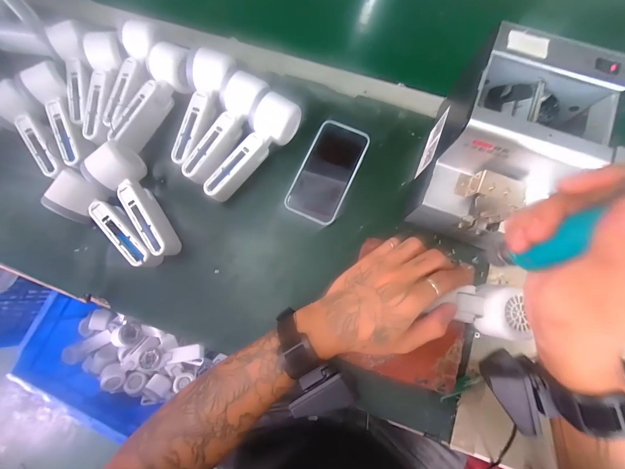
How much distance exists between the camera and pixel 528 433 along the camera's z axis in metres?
0.235

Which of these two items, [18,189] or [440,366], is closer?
[440,366]

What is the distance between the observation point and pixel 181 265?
0.372 meters

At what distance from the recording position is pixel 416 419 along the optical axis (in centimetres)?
33.0

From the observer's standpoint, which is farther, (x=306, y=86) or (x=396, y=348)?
(x=306, y=86)

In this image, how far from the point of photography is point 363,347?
0.904 ft

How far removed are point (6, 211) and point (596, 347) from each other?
64.2cm

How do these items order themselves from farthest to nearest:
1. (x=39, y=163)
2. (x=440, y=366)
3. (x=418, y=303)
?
(x=39, y=163), (x=440, y=366), (x=418, y=303)

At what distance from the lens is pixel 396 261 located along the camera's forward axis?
285 millimetres

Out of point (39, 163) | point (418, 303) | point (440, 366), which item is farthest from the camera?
point (39, 163)

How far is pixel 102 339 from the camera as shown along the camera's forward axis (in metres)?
0.768

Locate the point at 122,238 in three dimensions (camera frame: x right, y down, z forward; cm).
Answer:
(-23.1, 0.4, 33.4)

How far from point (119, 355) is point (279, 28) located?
3.201ft

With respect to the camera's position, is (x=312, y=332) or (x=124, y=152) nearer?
(x=312, y=332)

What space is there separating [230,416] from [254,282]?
14.8 cm

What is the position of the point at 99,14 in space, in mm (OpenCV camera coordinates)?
(-341, -353, 436)

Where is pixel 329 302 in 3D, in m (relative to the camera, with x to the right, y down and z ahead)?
(0.018, 0.073, 0.297)

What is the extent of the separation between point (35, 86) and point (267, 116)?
1.035 feet

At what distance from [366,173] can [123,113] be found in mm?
339

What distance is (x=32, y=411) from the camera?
0.887 meters

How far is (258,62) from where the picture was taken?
0.423 meters

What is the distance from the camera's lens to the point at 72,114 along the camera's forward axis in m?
0.367

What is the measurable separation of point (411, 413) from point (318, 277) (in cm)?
19.3
